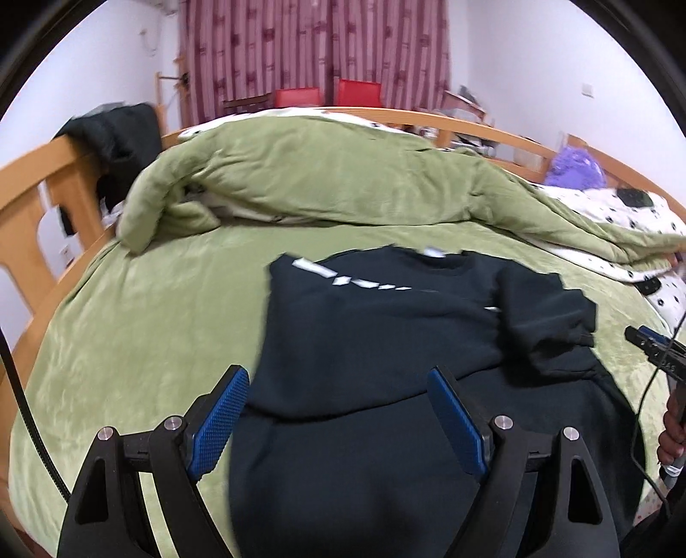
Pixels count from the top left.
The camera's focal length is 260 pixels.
Q1. Is it the case that the spot at (380, 349) is closer to the camera than the spot at (356, 94)?
[A] Yes [B] No
A1. [A] Yes

Q2. Distance from the spot at (364, 198) to the spot at (434, 350)?
[A] 39.5 centimetres [B] 26.5 centimetres [C] 58.9 centimetres
A2. [A] 39.5 centimetres

Q3. Estimate the distance that separates the spot at (508, 307) and the spot at (380, 349).
[A] 18.8 centimetres [B] 29.5 centimetres
A3. [A] 18.8 centimetres

Q4. So how far away from us is the spot at (208, 192) in this picture?
[A] 54.6 centimetres [B] 33.6 centimetres [C] 20.7 centimetres [D] 88.8 centimetres
A4. [A] 54.6 centimetres

Q5. What's the depth of the spot at (434, 350) in this frame?
[A] 30.8 centimetres [B] 64.8 centimetres
A5. [A] 30.8 centimetres

Q6. Range to the spot at (452, 170)?
[A] 58.6 centimetres [B] 96.9 centimetres
A6. [A] 58.6 centimetres

